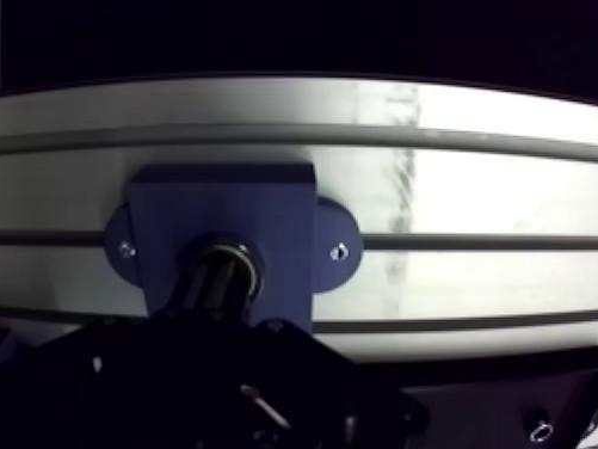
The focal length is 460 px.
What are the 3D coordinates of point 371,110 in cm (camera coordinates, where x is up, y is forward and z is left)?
(4.7, 18.5, -3.0)

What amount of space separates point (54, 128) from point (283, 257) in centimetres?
12.0

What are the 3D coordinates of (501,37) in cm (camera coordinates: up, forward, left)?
(8.3, 17.7, -9.0)

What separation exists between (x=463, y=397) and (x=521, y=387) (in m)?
0.040

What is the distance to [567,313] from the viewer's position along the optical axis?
9.39 inches

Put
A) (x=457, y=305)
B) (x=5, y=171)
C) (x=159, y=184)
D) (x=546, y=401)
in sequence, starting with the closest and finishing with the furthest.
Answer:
1. (x=159, y=184)
2. (x=5, y=171)
3. (x=457, y=305)
4. (x=546, y=401)

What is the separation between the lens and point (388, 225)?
20.6 cm

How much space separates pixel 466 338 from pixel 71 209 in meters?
0.218

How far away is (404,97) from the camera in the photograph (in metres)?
0.182

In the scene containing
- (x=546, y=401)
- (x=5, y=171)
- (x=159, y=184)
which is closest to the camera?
(x=159, y=184)

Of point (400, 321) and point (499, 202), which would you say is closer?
point (499, 202)

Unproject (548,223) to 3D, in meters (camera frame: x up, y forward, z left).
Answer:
(0.001, 0.207, -0.126)

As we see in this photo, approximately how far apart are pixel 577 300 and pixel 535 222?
6.6cm

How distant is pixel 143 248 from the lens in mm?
182

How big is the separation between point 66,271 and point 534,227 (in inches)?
9.47

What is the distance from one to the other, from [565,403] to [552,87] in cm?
21.4

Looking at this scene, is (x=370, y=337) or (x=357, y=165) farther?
(x=370, y=337)

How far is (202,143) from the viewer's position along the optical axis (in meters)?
0.191

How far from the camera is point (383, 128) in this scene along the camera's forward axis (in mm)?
192

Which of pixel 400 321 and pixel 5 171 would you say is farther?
pixel 400 321

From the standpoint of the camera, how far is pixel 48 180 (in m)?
0.195

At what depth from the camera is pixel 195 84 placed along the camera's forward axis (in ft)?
0.587

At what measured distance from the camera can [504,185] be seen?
19.9 cm
